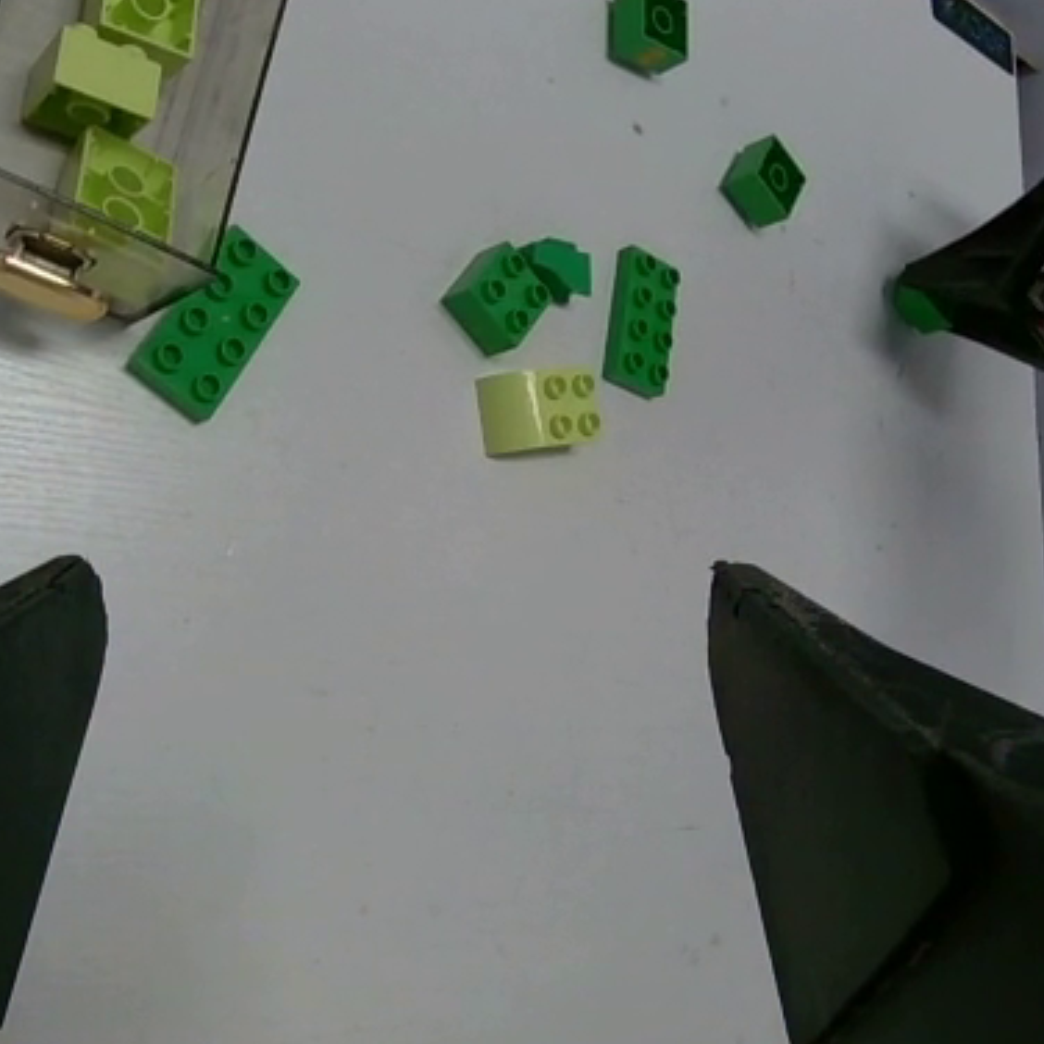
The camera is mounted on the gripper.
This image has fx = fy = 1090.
Question: With a barrier placed midway between the green square brick at [767, 181] and the yellow-green brick at [531, 409], which side of it in the image, left or right, would the arm reach to grab the yellow-green brick at [531, 409]?
Answer: left

Question: Would choosing the yellow-green brick at [531, 409] be an error if the request was for whichever of the yellow-green brick at [531, 409] and the green square brick at [767, 181] is further left in the image?
Answer: no

